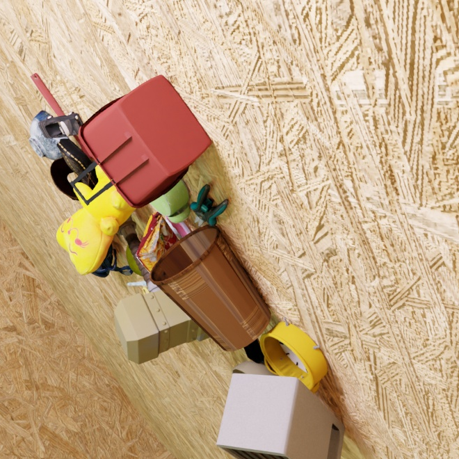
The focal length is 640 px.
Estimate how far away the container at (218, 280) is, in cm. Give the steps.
Edge pixels: (174, 245), (264, 331)
Actual size ≈ 19.8 cm
Size in the image = √((264 − 174)² + (331 − 245)²) = 124 px
Depth = focal length × actual size / size in the image = 640 × 19.8 / 124 = 102.2 cm
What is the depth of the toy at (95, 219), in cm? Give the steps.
Edge pixels: (96, 165), (81, 274)
Actual size ≈ 20.6 cm
Size in the image = √((96 − 81)² + (274 − 165)²) = 110 px
Depth = focal length × actual size / size in the image = 640 × 20.6 / 110 = 119.9 cm
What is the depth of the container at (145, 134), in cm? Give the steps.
Edge pixels: (104, 171), (187, 105)
Actual size ≈ 14.7 cm
Size in the image = √((187 − 104)² + (171 − 105)²) = 106 px
Depth = focal length × actual size / size in the image = 640 × 14.7 / 106 = 88.8 cm
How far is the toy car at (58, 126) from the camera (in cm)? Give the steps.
Edge pixels: (40, 130), (82, 121)
Actual size ≈ 8.0 cm
Size in the image = √((82 − 40)² + (130 − 121)²) = 43 px
Depth = focal length × actual size / size in the image = 640 × 8.0 / 43 = 119.1 cm
